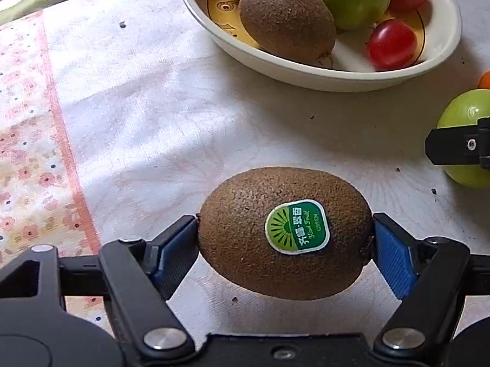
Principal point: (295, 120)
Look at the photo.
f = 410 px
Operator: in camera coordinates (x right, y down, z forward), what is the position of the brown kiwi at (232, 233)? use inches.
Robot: (-0.7, 1.3, 5.0)
